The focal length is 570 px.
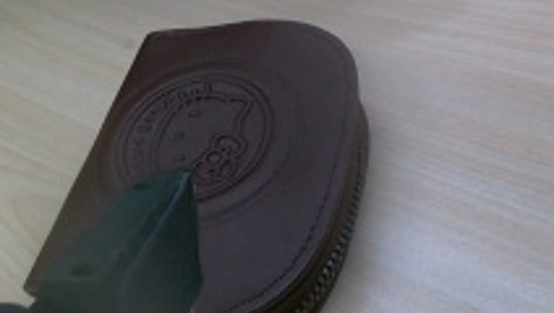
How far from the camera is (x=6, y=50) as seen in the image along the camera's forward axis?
0.933 feet

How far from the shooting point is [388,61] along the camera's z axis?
0.673ft

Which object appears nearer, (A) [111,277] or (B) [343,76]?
(A) [111,277]

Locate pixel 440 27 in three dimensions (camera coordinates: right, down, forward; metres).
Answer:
(0.061, -0.048, 0.207)

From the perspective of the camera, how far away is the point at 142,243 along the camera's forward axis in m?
0.080

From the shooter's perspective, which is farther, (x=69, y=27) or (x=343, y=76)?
(x=69, y=27)

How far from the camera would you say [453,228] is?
16.0cm

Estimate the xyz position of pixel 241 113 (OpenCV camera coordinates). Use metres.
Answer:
(-0.010, -0.013, 0.173)

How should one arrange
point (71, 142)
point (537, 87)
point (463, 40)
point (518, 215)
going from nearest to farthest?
point (518, 215)
point (537, 87)
point (463, 40)
point (71, 142)

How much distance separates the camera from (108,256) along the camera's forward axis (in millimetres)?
75

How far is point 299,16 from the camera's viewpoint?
0.235 m

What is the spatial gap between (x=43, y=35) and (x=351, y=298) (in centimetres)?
20.6

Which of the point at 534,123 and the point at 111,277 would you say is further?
the point at 534,123

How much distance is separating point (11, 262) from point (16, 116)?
7.4 centimetres

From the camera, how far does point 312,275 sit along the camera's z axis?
14.2cm

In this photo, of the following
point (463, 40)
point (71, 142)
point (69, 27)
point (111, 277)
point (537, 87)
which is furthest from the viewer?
point (69, 27)

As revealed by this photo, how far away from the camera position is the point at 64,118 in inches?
9.52

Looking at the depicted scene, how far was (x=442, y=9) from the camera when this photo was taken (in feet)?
0.696

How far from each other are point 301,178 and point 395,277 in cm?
3.9

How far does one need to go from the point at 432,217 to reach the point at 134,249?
0.108 m

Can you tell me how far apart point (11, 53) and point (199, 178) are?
0.166 metres

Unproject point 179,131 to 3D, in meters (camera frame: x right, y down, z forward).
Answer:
(-0.029, -0.007, 0.177)
